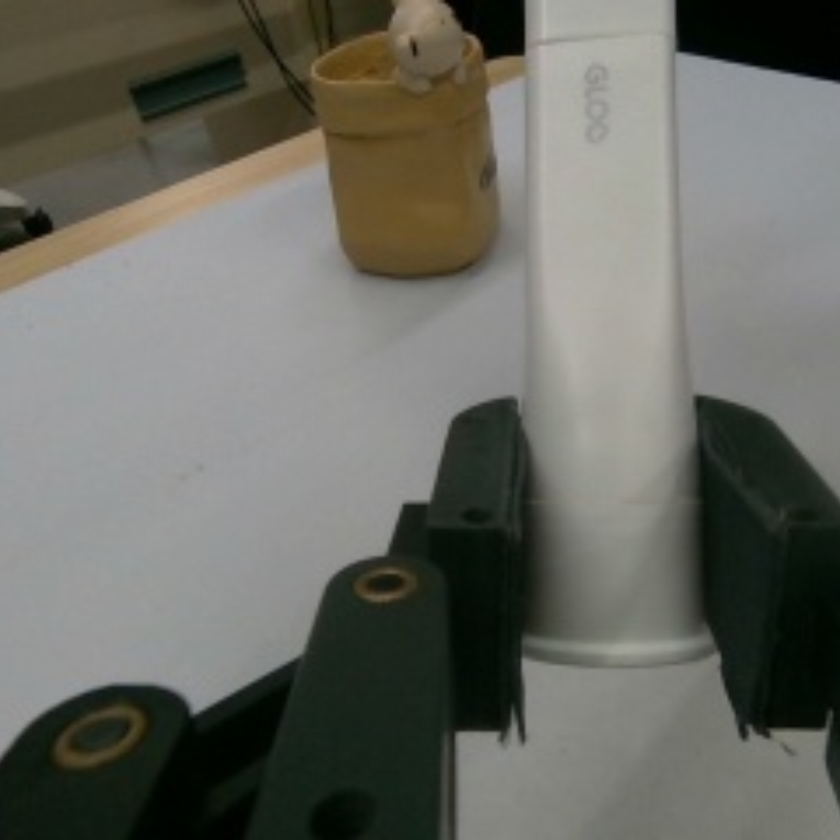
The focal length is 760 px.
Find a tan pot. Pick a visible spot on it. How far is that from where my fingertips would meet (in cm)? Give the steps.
Where the fingertips would meet: at (590, 470), depth ≈ 11.4 cm
Tan pot: at (418, 166), depth ≈ 28.8 cm
Forward = object depth - fingertip depth = 28.8 - 11.4 = 17.4 cm
Right of the fingertips ≈ -5.0 cm
Down from the fingertips ≈ -10.4 cm
Straight-line distance = sqrt(forward^2 + right^2 + down^2) = sqrt(17.4^2 + (-5.0)^2 + (-10.4)^2) = 20.9 cm
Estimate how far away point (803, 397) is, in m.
0.244
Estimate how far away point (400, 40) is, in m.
0.255
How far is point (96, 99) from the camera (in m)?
1.247
